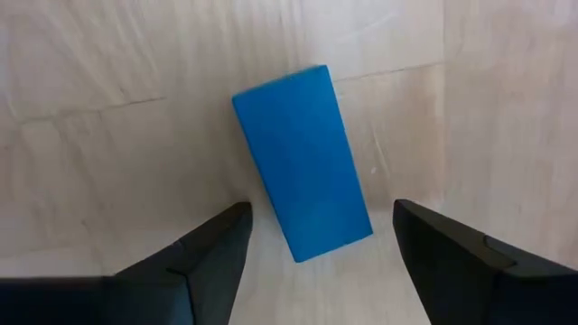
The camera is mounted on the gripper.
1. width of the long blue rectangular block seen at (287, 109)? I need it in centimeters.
My estimate is 2.7 cm.
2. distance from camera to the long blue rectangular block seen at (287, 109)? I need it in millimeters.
Roughly 83 mm.
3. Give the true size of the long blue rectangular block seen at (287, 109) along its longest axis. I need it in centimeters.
Approximately 5.6 cm.
